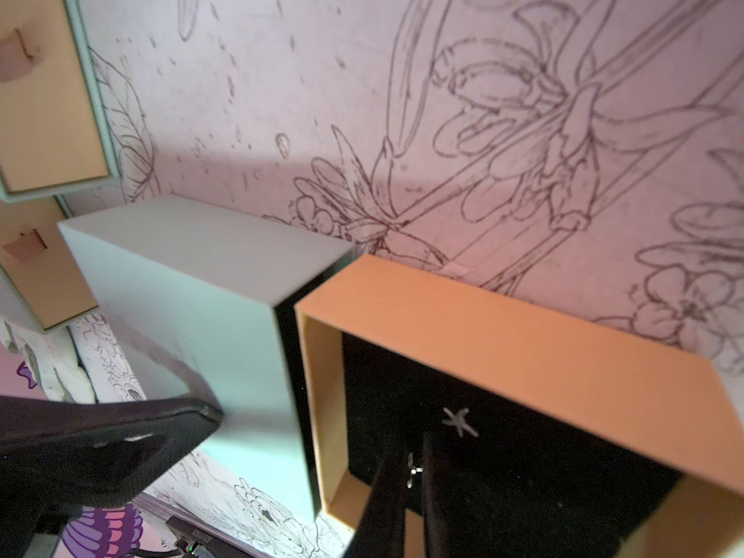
The side of the gripper that the drawer at pixel x=43, y=148 is on is the left.
To aim the arm at the small star-shaped earring at pixel x=455, y=421, jog it 1.1 centimeters right and 1.8 centimeters up.
Depth-wise, along the approach, the drawer at pixel x=43, y=148 lies in front of the fingers by 5.9 centimeters.
